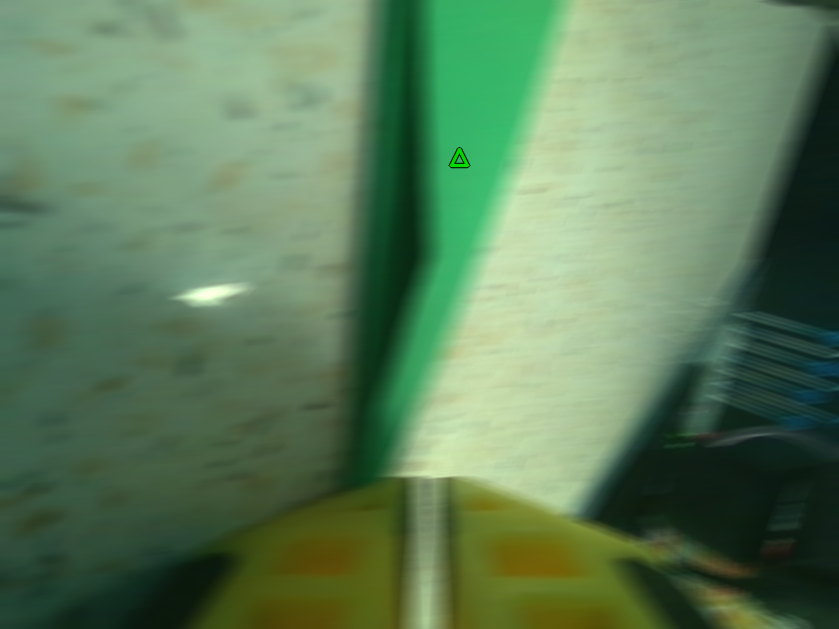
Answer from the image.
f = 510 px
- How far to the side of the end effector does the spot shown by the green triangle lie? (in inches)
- right by 0.2 inches
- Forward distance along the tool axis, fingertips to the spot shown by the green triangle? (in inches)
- approximately 0.5 inches
